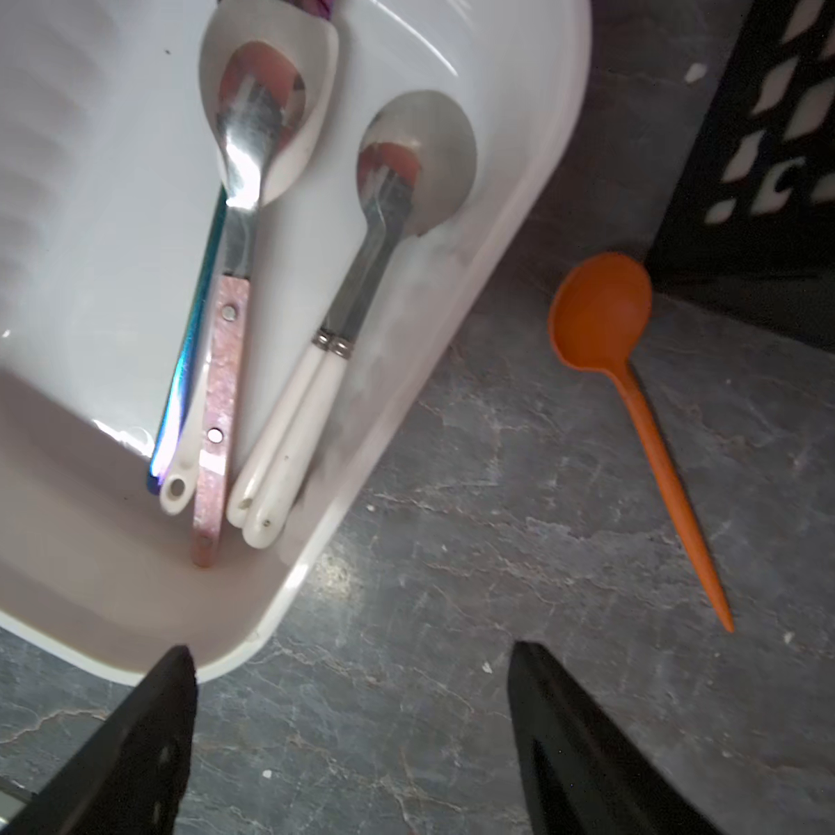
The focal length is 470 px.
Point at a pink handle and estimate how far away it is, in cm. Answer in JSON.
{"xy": [233, 288], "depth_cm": 17.4}
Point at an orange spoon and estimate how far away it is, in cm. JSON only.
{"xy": [605, 297], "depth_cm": 18.0}
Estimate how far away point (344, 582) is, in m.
0.222
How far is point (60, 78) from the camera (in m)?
0.162
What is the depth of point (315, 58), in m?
0.163
